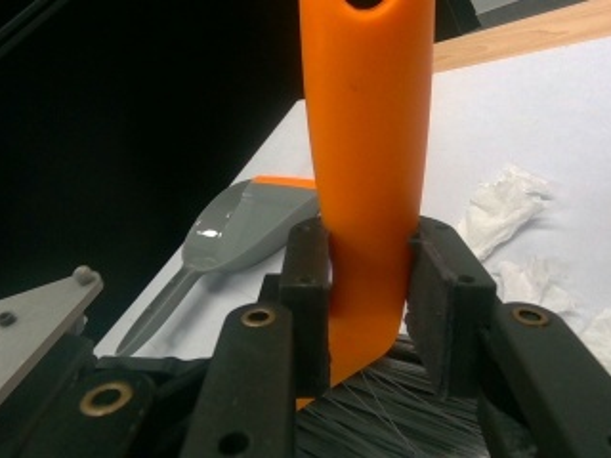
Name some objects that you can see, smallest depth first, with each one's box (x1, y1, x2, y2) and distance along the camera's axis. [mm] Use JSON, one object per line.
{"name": "crumpled white tissue", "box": [495, 258, 577, 315], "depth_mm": 224}
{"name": "crumpled white tissue", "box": [456, 166, 550, 260], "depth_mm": 263}

